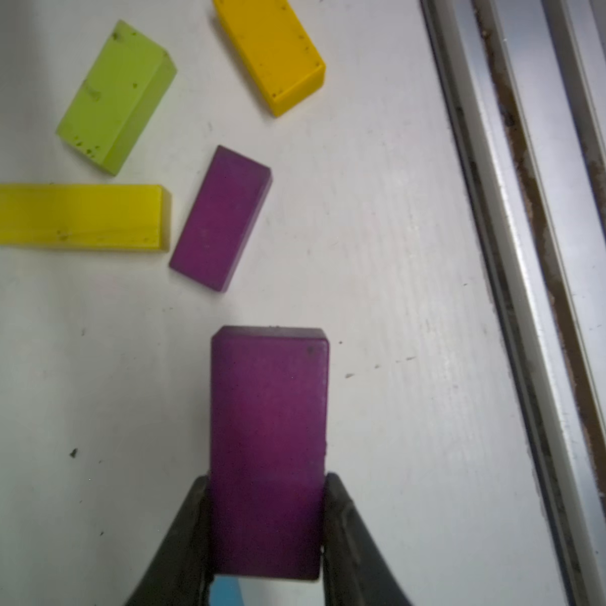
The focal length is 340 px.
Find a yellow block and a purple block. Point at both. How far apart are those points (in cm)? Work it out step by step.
Yellow block: at (262, 26), depth ≈ 15.8 cm
Purple block: at (269, 364), depth ≈ 8.2 cm
Difference in the image plane ≈ 13.3 cm
Depth difference = 15.8 - 8.2 = 7.6 cm
Total distance = sqrt(difference in the image plane^2 + depth difference^2) = sqrt(13.3^2 + 7.6^2) = 15.3 cm
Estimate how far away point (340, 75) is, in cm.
16.8
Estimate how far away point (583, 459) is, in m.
0.16
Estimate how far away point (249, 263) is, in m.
0.17
